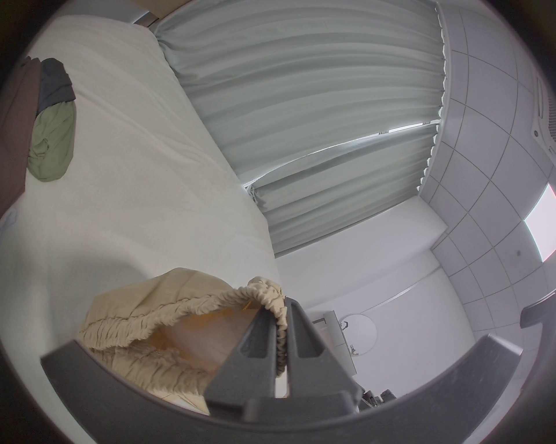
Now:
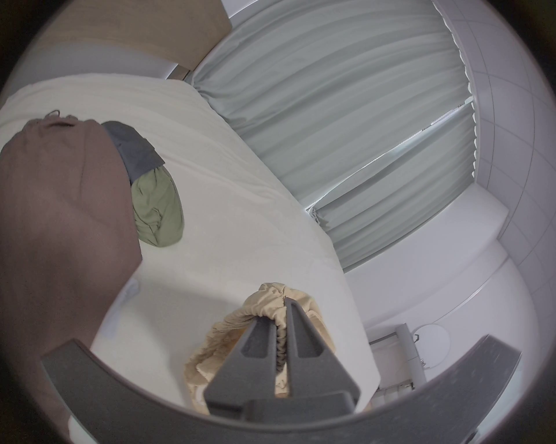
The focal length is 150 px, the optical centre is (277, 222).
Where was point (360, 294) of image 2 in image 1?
[291, 279]
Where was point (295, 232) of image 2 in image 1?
[219, 203]
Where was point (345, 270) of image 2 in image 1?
[277, 255]
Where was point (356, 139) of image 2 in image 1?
[308, 124]
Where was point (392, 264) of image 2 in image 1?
[324, 254]
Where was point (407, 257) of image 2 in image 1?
[340, 249]
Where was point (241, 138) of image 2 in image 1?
[187, 95]
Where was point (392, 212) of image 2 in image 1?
[331, 205]
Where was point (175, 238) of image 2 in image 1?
[56, 173]
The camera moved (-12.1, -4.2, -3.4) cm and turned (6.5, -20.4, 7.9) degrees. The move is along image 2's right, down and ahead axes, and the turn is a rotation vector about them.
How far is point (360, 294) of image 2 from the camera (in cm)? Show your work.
In image 1: (291, 279)
Lens distortion: too large to triangulate
Depth by eye ≈ 178.4 cm
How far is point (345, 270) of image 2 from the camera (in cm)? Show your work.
In image 1: (277, 255)
Lens distortion: small
With the camera's turn undone = (277, 255) rotated by (-6.5, 20.4, -7.9) degrees = (340, 272)
Parallax in x = 340 - 345 = -5 px, too small to triangulate
Depth by eye ≈ 206.4 cm
